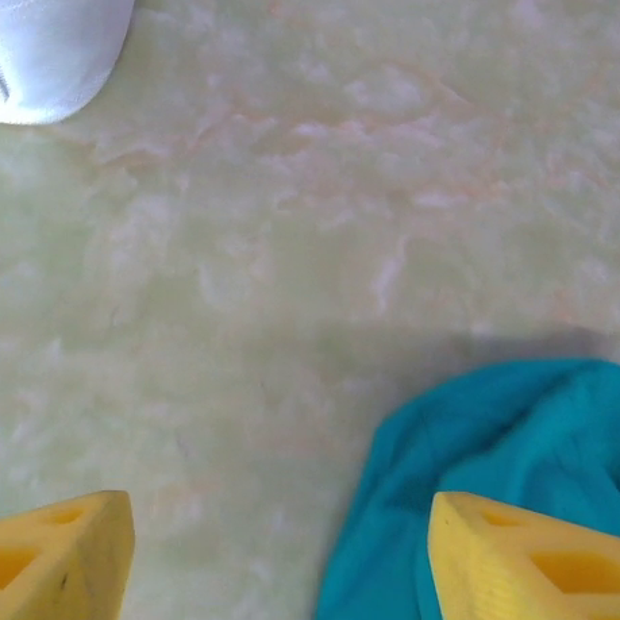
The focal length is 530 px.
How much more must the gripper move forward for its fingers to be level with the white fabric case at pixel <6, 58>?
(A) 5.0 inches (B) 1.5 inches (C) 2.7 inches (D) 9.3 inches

A

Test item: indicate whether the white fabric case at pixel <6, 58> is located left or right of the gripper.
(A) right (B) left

B

